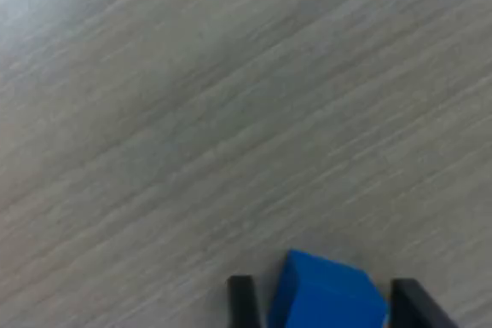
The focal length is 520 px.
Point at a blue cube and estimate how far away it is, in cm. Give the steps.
Position in the image: (322, 293)
Opposite edges: (277, 289), (376, 289)
Size in the image = 376 − 277 = 99 px
Real size ≈ 2.9 cm
Distance = focal length × real size ÷ size in the image = 520 × 2.9 ÷ 99 = 15.2 cm
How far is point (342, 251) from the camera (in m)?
0.166
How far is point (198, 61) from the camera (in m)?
0.159
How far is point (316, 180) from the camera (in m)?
0.163
